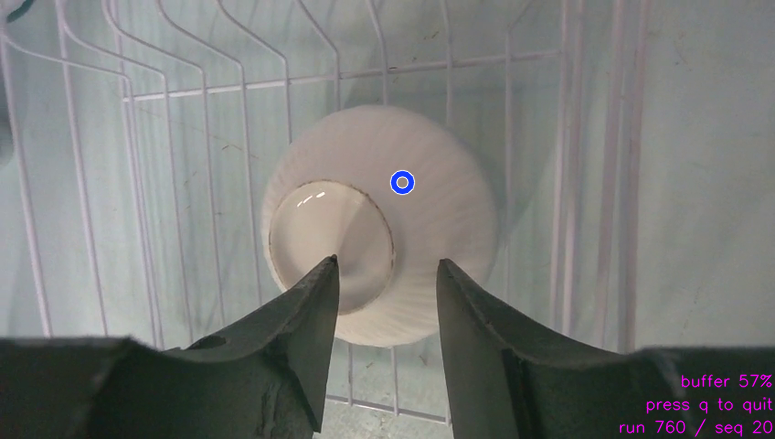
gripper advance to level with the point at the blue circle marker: 2.6 cm.
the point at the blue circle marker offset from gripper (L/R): Right by 0.6 cm.
